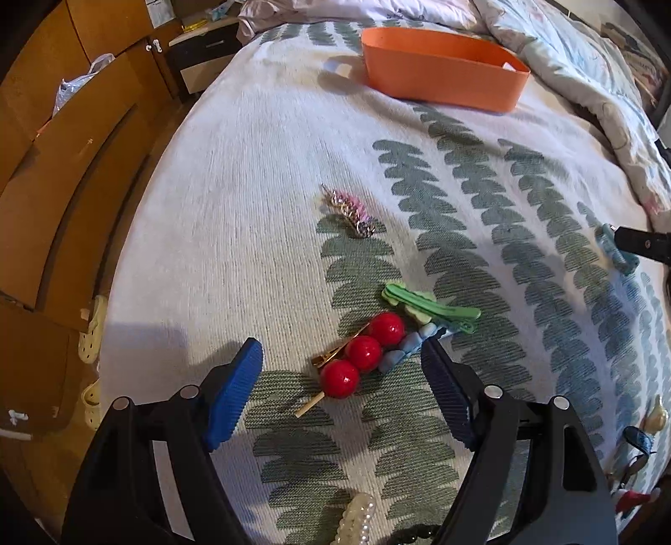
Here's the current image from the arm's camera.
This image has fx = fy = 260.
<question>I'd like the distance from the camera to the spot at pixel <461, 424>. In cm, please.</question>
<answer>It's 6.8 cm away.</answer>
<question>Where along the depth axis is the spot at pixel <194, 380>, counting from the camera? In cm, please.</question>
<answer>12.4 cm or so.</answer>
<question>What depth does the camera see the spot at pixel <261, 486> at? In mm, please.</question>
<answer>The depth is 100 mm.</answer>
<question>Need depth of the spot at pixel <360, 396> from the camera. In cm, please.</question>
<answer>Roughly 12.5 cm from the viewpoint.</answer>
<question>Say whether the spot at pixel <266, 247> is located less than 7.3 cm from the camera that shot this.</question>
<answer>Nope</answer>
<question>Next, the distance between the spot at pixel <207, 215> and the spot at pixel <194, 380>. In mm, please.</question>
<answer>Somewhere around 114 mm.</answer>
